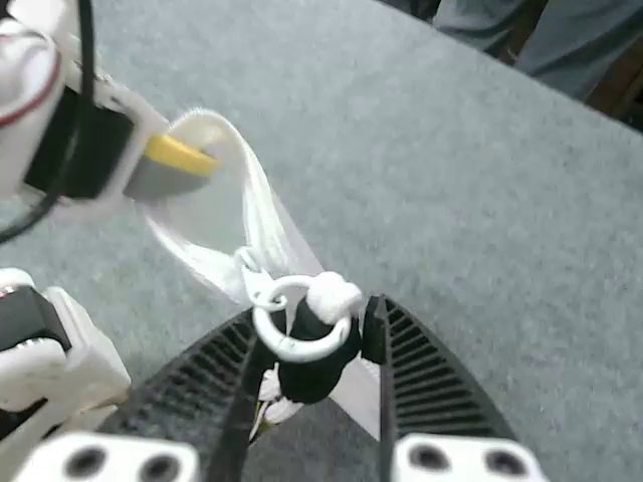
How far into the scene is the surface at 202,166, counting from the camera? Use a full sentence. The surface at 202,166 lies at roughly 20.5 centimeters from the camera.
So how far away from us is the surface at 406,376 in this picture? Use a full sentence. In this image, the depth of the surface at 406,376 is roughly 9.9 centimeters.
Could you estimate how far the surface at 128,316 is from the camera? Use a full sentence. The camera sees the surface at 128,316 at a depth of 35.7 centimeters.
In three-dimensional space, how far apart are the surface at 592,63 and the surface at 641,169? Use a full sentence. Taking depth into account, the surface at 592,63 and the surface at 641,169 are 46.8 centimeters apart.
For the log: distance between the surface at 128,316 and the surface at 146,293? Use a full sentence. Measured point to point, the surface at 128,316 and the surface at 146,293 are 2.2 centimeters apart.
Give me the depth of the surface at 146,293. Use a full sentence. The camera is separated from the surface at 146,293 by 36.8 centimeters.
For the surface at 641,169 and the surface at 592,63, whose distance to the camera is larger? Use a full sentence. Between the surface at 641,169 and the surface at 592,63, the one lying at greater depth is the surface at 592,63.
